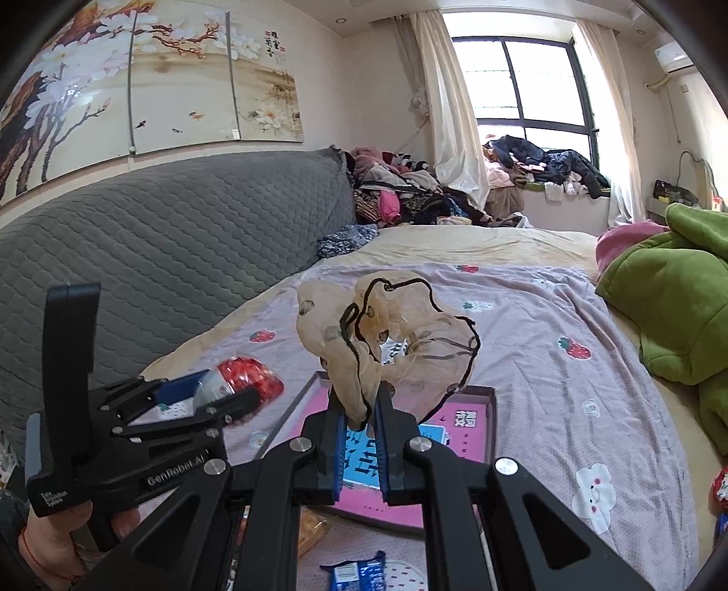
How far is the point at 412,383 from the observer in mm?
124

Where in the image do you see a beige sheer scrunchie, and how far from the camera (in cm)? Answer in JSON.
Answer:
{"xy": [391, 328], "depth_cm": 13.8}

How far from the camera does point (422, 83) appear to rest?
1859 mm

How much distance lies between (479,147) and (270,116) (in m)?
1.69

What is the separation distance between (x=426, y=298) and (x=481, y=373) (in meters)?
0.36

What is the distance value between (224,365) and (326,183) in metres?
1.52

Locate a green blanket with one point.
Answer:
(674, 309)

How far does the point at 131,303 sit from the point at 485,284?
99.9 centimetres

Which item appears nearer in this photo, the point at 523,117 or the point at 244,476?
the point at 244,476

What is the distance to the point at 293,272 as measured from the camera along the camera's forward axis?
1207mm

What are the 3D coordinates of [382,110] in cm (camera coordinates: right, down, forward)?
(20.1, -200.5, 214.6)

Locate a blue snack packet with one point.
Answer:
(360, 573)

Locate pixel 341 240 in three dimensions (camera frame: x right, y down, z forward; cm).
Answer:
(-10.0, -37.7, 132.8)

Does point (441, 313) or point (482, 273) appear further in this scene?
point (482, 273)

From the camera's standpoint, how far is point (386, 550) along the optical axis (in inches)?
8.70

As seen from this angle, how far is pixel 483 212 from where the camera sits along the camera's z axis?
1.98 meters

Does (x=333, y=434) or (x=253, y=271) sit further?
(x=253, y=271)

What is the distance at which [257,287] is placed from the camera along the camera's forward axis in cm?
102.5

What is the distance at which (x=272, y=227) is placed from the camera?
110.2 cm

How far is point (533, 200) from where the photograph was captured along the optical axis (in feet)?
6.79
